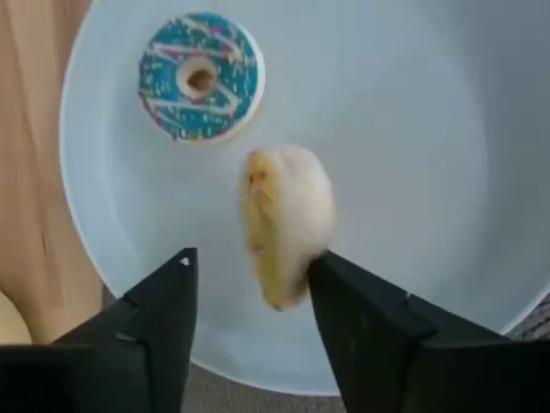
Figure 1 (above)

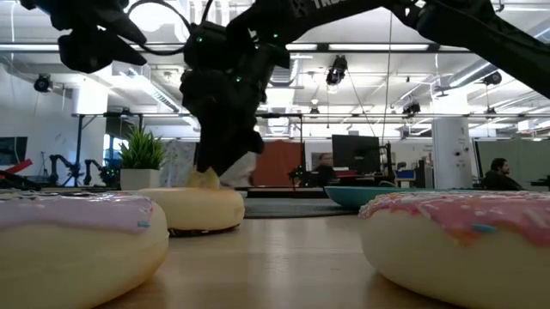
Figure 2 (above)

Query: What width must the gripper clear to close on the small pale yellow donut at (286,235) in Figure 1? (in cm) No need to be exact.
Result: 3
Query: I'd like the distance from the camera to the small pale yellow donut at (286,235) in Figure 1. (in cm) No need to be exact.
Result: 10
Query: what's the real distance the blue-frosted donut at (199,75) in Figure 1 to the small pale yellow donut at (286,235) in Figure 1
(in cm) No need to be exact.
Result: 7
